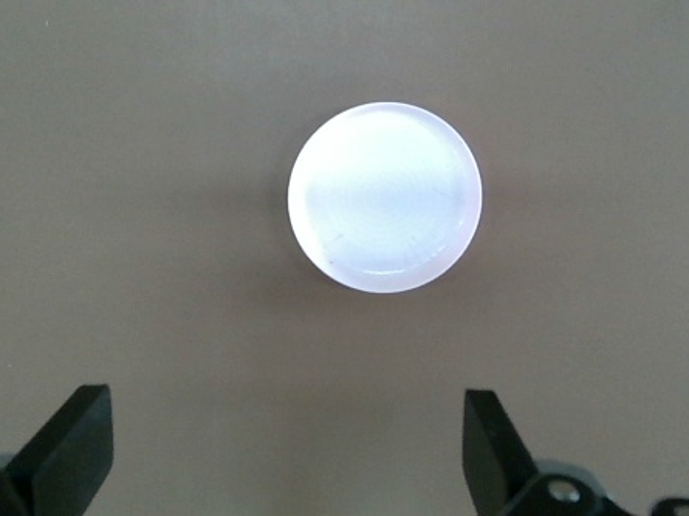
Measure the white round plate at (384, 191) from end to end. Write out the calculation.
Physical size ≈ 18.5 cm
Edge pixels: (288, 197), (480, 197)
Size in pixels = 480 − 288 = 192 px
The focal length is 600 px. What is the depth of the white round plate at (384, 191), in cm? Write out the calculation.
Distance = focal length × physical size / size in pixels = 600 × 18.5 / 192 = 57.8 cm
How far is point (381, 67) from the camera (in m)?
0.572
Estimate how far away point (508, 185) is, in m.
0.590
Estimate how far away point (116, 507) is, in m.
0.642
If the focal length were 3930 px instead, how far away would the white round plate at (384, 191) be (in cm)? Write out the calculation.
Distance = focal length × physical size / size in pixels = 3930 × 18.5 / 192 = 378.7 cm
